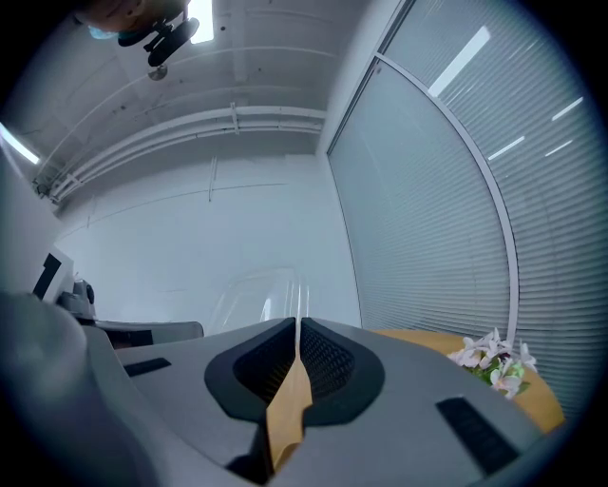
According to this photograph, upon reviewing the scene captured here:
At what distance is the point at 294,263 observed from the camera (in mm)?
1354

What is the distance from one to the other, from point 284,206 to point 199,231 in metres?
0.908

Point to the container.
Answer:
(254, 291)

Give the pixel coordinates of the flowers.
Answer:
(493,360)

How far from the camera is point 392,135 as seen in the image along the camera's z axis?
63.0 centimetres

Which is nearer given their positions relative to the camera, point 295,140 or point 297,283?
point 297,283

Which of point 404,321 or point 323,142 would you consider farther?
point 323,142

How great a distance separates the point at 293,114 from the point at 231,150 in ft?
2.938

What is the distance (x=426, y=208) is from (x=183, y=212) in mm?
2001

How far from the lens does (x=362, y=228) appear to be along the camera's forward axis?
104.3 centimetres

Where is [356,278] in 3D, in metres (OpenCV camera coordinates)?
(0.448, 0.286, 1.158)

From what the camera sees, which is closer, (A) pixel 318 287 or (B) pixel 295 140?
(A) pixel 318 287

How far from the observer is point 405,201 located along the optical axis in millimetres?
655

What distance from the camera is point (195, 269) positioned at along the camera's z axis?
1175mm

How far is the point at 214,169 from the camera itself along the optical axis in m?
1.430

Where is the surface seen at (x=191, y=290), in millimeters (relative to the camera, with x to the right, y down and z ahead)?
(-1066, 438, 1125)

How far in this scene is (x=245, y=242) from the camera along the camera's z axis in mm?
1323

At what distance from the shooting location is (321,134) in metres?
1.444

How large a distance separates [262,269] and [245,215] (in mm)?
574
